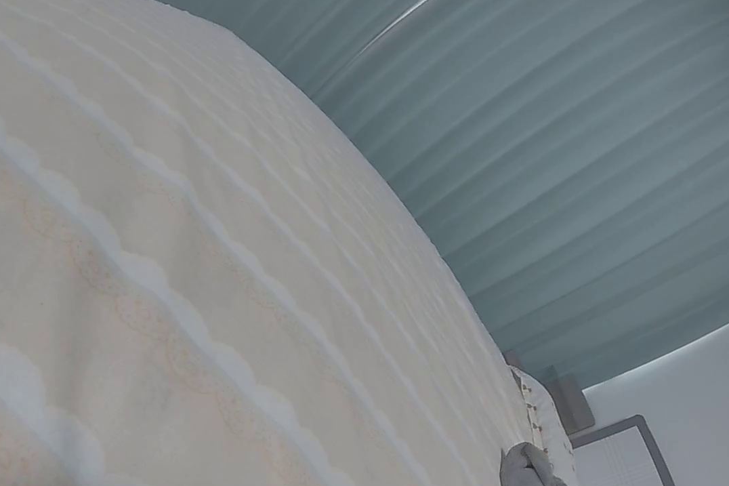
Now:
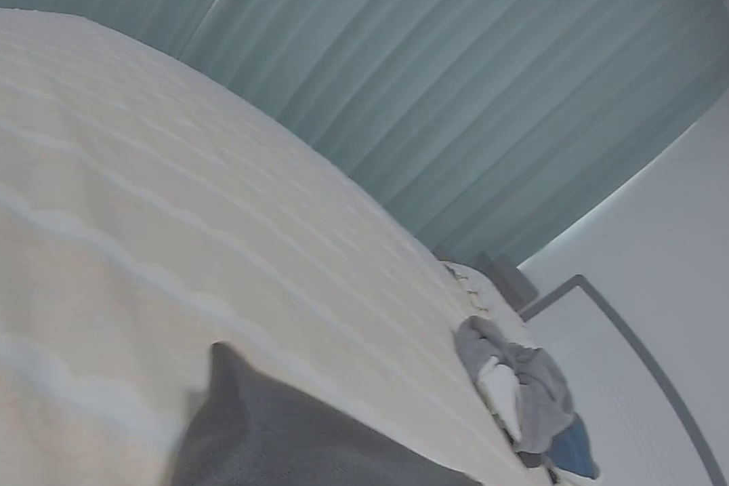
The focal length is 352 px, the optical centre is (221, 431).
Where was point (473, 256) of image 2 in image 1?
[542, 368]
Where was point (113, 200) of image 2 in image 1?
[206, 256]
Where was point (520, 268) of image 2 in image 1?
[585, 392]
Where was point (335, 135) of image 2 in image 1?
[443, 212]
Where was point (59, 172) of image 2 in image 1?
[159, 208]
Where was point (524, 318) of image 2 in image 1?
[575, 445]
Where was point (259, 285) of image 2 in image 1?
[328, 385]
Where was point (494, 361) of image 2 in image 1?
out of view
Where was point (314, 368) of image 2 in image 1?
out of view
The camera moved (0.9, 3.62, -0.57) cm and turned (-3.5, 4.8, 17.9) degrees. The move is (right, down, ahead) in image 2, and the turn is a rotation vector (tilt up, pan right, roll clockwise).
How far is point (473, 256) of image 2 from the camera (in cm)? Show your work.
Match in image 1: (542, 368)
Lens distortion: too large to triangulate
Depth ~ 137.7 cm
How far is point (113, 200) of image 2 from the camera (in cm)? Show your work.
Match in image 1: (206, 256)
Lens distortion: too large to triangulate
Depth ~ 17.0 cm
